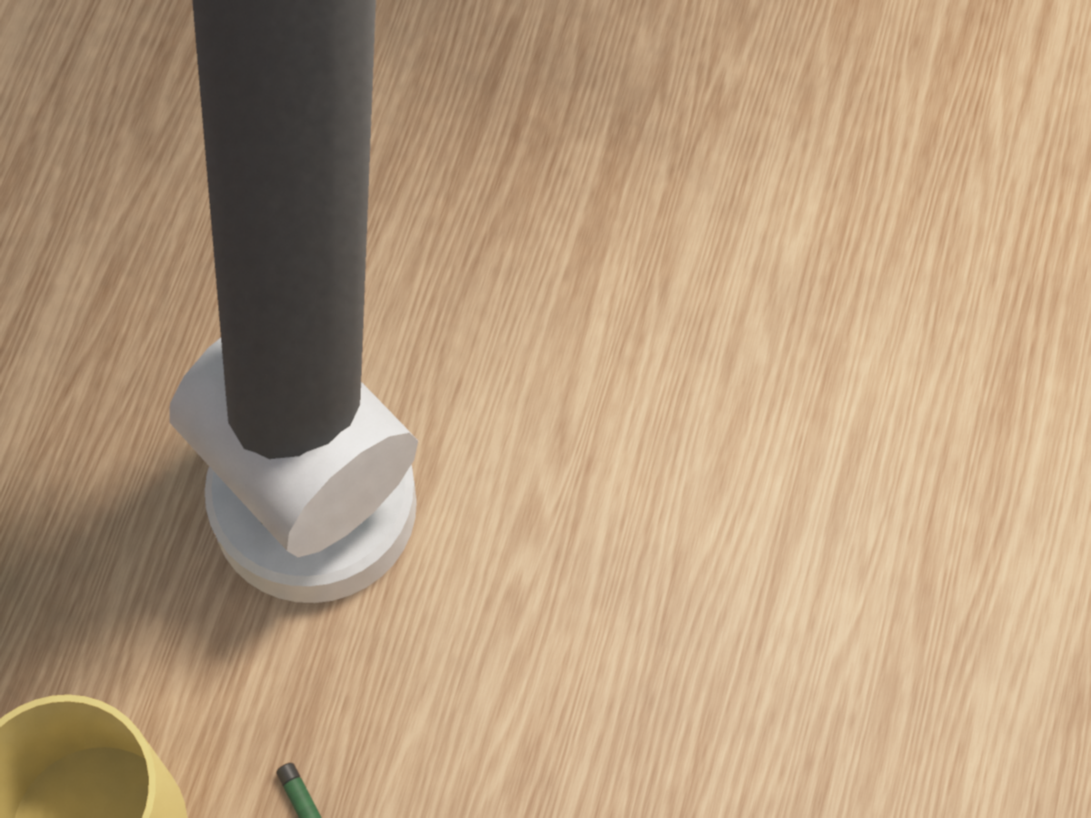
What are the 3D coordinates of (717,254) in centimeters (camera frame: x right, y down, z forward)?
(9.5, -8.5, 112.5)

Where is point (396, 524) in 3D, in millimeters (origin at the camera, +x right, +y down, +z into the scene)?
(-75, 59, 1025)

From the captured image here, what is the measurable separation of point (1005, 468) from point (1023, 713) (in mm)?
133

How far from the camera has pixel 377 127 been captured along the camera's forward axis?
1156 millimetres

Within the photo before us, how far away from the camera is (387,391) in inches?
42.97

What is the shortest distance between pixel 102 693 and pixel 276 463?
18.4cm

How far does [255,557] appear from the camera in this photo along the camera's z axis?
3.337 feet

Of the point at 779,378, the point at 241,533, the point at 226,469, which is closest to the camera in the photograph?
the point at 226,469

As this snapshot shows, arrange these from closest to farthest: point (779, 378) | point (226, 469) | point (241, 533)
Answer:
1. point (226, 469)
2. point (241, 533)
3. point (779, 378)

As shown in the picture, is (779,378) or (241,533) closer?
(241,533)

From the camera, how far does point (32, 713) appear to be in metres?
0.935

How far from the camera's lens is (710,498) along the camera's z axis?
1.068 m

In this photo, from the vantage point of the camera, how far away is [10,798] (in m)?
0.982

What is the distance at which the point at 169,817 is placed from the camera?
0.950m

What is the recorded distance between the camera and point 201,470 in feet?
3.520

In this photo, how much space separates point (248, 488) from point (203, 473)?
0.140 meters

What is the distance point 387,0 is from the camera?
1.190m

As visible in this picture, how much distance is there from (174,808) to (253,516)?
152 millimetres

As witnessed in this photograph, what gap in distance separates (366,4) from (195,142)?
49.9 cm

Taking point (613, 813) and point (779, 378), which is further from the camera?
point (779, 378)

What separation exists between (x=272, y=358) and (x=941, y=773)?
0.407 m

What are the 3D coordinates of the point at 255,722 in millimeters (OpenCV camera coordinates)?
(-145, 157, 1020)
